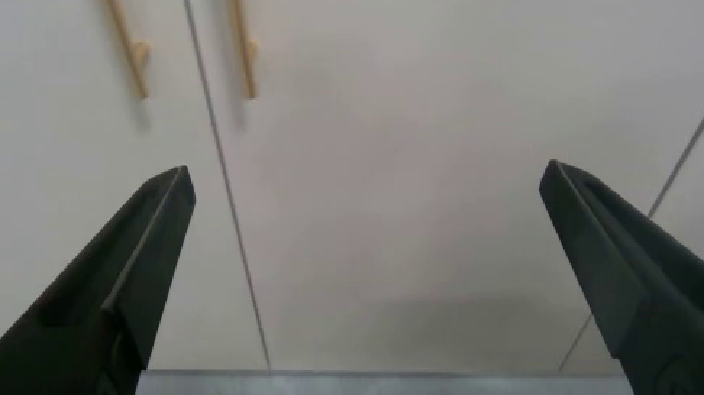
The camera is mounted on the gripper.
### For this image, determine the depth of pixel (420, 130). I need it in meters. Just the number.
0.375

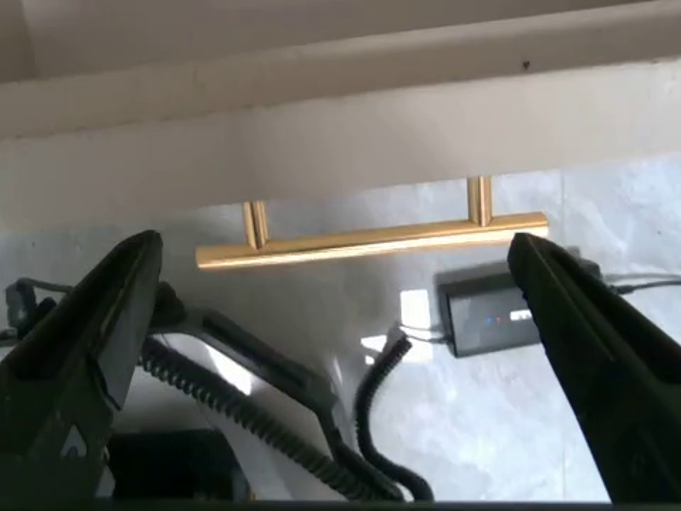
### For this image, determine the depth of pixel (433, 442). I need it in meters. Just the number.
0.753

